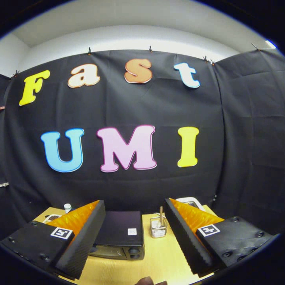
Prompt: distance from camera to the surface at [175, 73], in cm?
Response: 85.3 cm

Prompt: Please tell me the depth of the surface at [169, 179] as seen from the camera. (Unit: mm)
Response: 847 mm

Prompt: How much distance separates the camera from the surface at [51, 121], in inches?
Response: 29.1 in

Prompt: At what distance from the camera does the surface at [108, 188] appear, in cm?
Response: 79.6 cm

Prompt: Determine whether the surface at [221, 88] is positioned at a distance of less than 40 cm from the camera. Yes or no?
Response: no

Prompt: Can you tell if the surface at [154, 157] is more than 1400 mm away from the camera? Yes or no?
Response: no

